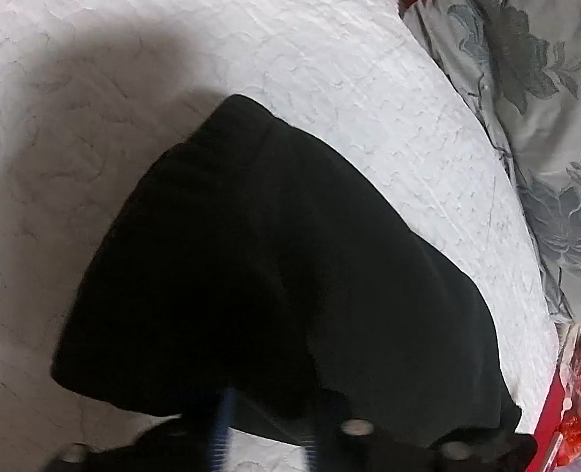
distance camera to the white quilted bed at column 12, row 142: 94mm
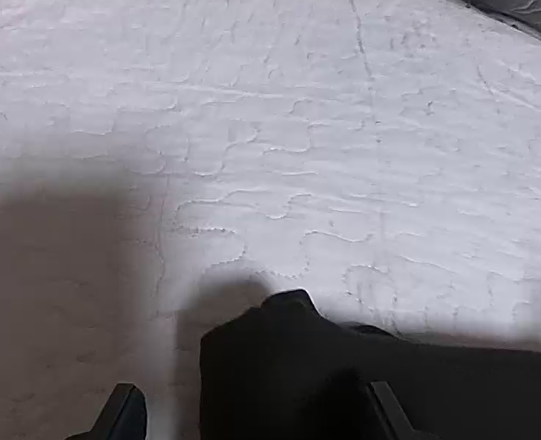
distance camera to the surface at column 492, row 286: 207mm
